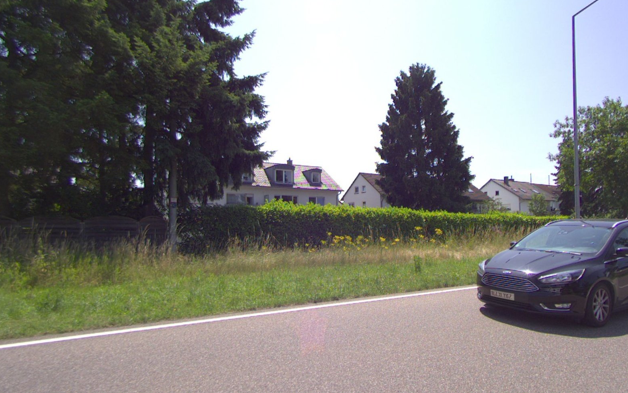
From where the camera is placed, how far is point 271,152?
1760cm

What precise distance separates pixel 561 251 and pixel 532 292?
0.77 meters

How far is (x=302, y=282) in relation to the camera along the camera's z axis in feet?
27.6

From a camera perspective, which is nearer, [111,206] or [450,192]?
[111,206]

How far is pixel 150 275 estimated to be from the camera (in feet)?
29.4

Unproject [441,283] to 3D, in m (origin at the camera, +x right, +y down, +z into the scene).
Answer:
(2.78, 1.81, 8.46)

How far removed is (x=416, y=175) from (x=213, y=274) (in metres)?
25.3

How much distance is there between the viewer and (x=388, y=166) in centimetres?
3476

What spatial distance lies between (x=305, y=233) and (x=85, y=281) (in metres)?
11.3

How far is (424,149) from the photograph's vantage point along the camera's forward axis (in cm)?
3593

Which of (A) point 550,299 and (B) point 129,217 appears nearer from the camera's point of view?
(A) point 550,299

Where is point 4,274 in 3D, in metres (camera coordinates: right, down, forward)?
(-5.74, 1.39, 7.47)

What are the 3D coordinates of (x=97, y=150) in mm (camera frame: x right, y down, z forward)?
(-7459, -1515, 13916)

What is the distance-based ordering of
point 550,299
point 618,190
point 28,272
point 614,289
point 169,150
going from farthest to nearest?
1. point 618,190
2. point 169,150
3. point 28,272
4. point 550,299
5. point 614,289

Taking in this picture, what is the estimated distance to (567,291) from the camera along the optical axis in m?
5.86

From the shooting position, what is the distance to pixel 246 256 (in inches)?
427

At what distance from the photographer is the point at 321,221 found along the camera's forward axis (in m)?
19.4

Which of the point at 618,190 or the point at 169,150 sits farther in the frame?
the point at 618,190

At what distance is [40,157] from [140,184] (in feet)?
11.6

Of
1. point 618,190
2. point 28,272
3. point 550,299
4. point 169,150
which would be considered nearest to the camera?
point 550,299

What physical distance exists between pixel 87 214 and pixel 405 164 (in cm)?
2426

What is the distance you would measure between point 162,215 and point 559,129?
3075 cm

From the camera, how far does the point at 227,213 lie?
56.5 ft
